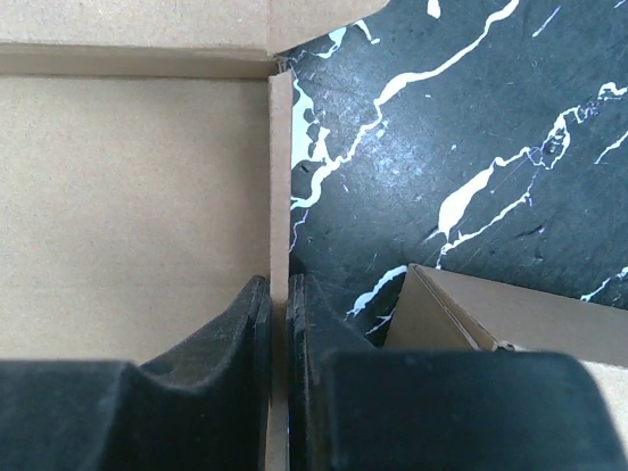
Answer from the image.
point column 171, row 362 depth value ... 7.5 cm.
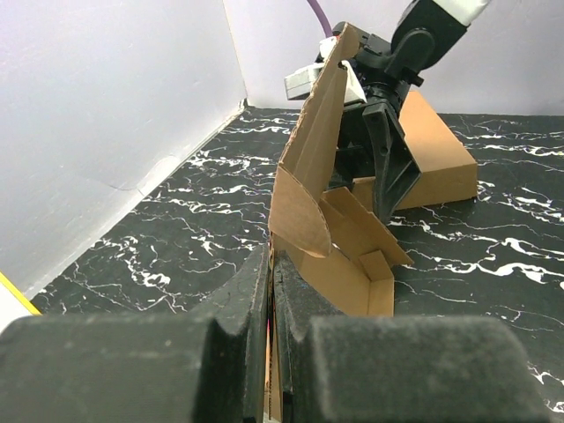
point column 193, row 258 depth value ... 51.2 cm.
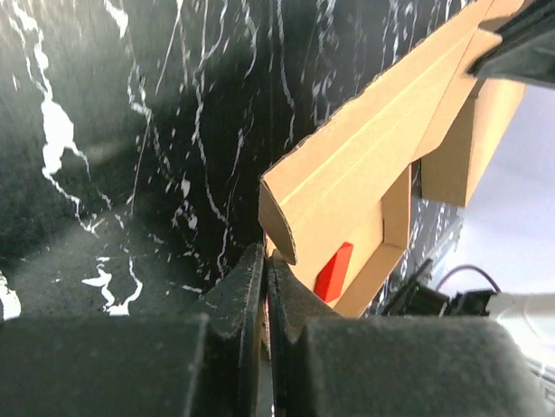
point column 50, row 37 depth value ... 12.4 cm.
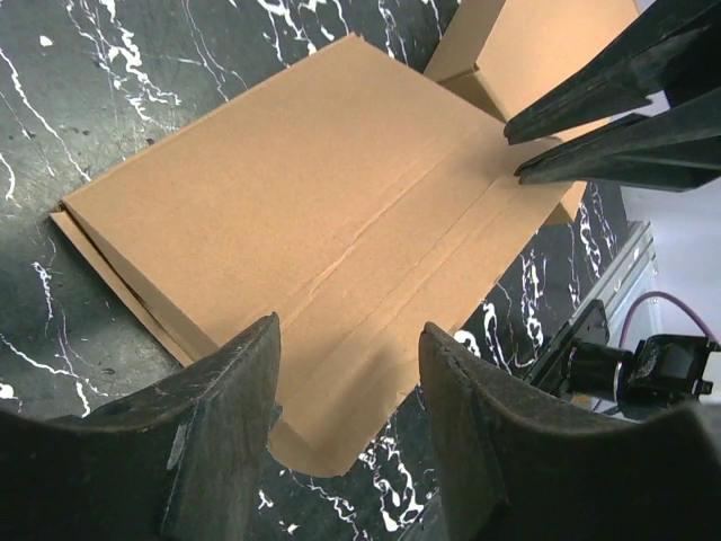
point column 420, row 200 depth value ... 20.3 cm.
